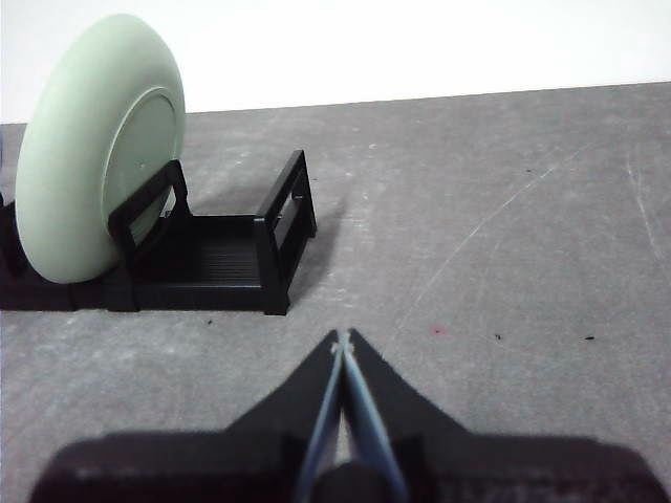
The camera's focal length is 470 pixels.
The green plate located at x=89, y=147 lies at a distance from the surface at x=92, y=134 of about 0.8 centimetres.
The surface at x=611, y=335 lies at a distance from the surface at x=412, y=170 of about 28.7 centimetres.
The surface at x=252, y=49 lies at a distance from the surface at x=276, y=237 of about 52.0 centimetres.
